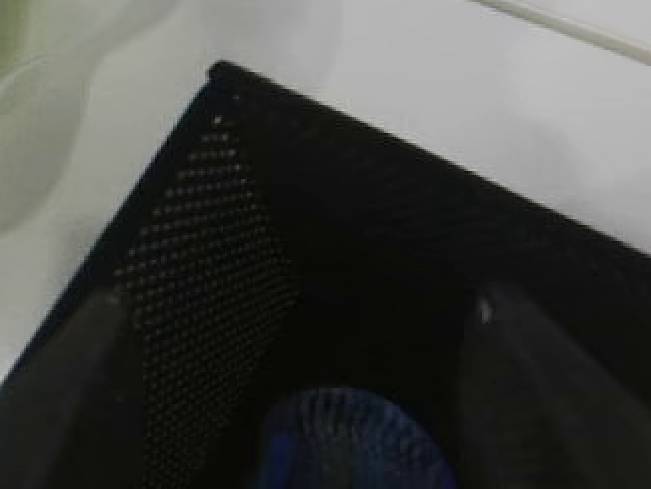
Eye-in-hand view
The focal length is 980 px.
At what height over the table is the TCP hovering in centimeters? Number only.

10.7

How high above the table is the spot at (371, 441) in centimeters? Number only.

3.0

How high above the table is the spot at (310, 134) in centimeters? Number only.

10.3

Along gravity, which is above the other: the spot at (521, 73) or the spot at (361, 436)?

spot at (361, 436)

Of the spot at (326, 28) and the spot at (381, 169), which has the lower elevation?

spot at (326, 28)

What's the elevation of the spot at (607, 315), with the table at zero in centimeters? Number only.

9.2

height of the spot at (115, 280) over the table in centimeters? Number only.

10.2

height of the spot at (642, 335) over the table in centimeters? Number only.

9.8

